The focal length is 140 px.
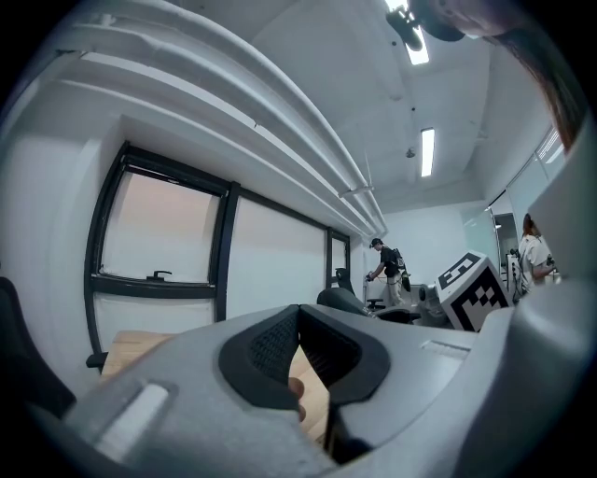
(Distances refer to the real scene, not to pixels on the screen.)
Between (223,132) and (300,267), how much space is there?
162.9 cm

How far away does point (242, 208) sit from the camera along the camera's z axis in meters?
1.24

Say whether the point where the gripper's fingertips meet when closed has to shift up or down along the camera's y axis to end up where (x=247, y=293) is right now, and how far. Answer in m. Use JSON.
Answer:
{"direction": "down", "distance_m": 0.465}

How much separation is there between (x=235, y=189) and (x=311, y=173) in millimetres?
757

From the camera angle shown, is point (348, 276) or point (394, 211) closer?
point (348, 276)

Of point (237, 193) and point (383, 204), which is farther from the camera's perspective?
point (383, 204)

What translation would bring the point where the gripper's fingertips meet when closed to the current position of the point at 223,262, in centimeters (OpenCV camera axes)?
(-57.5, 14.5, 87.0)

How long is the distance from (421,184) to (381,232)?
181.8 centimetres

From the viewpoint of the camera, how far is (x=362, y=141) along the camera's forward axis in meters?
2.20

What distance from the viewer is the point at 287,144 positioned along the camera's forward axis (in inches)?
37.42

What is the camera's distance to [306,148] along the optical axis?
3.295 ft

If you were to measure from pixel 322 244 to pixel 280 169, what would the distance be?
1.41 metres

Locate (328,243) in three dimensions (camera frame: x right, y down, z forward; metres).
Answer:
(0.507, 0.113, 2.333)

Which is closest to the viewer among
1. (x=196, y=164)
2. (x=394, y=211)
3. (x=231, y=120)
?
(x=231, y=120)

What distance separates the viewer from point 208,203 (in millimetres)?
1018

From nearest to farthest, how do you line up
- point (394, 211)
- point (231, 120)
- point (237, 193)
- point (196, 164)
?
point (231, 120)
point (196, 164)
point (237, 193)
point (394, 211)

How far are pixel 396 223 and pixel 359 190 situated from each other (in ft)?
8.34

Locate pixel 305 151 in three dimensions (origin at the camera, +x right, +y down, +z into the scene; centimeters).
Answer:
(5.5, -68.3, 103.2)

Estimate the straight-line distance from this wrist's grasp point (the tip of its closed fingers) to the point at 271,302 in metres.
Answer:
1.45

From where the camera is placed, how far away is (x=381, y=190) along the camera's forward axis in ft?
12.09

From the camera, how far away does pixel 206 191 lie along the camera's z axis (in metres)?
0.98

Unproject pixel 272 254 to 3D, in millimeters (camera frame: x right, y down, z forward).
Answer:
(-274, 190, 1473)

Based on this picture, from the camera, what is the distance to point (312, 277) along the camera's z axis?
196.8 centimetres

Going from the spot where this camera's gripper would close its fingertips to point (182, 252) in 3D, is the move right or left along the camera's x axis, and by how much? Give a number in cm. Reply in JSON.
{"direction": "left", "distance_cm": 84.9}

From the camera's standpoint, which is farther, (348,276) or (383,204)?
(383,204)

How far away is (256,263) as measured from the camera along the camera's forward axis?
1298 millimetres

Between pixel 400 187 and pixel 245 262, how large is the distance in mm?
4320
